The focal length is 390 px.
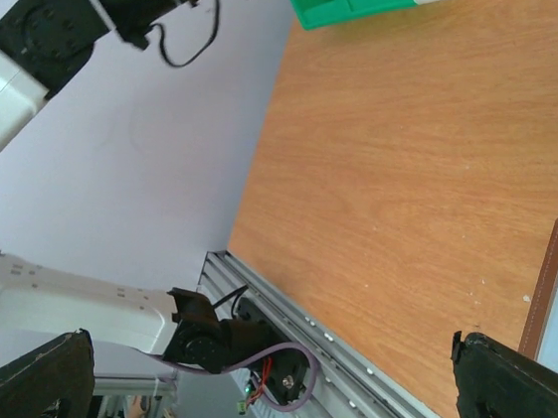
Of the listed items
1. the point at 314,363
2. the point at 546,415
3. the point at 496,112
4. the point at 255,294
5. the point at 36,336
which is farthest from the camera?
the point at 36,336

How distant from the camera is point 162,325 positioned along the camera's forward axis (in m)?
0.43

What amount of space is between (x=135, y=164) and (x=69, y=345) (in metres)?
0.68

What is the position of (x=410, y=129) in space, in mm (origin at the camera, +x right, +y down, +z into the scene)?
(135, -82, 405)

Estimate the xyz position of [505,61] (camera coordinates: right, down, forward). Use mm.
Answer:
(189, -123, 329)

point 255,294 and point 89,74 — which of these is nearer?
point 255,294

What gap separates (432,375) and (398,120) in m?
0.25

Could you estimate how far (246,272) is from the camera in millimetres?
656

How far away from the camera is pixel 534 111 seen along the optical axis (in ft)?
0.98

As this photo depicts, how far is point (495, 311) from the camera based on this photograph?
0.948 ft

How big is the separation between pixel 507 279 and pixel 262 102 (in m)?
0.61

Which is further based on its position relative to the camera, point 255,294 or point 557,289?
point 255,294

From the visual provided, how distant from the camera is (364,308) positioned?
0.40m

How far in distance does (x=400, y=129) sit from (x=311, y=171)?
0.16 meters

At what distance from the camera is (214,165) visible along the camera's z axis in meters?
0.78

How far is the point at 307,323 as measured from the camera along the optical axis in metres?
0.48

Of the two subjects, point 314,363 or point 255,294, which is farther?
point 255,294

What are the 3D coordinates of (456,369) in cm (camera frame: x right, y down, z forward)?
(4.2, 3.9, 9.4)

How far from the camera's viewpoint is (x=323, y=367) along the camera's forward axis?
0.43m

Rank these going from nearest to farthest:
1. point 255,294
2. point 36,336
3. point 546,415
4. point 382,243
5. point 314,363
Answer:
1. point 546,415
2. point 382,243
3. point 314,363
4. point 255,294
5. point 36,336

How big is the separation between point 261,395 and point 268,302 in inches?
5.02

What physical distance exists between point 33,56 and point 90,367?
0.28m

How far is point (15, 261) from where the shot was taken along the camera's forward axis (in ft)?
1.25
